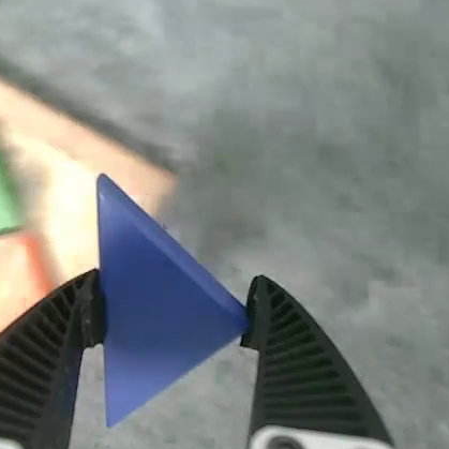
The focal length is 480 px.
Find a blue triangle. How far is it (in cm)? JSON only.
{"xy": [170, 314], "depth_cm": 12.0}
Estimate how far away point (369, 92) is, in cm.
15.1
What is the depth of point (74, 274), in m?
0.165
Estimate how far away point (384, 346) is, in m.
0.174
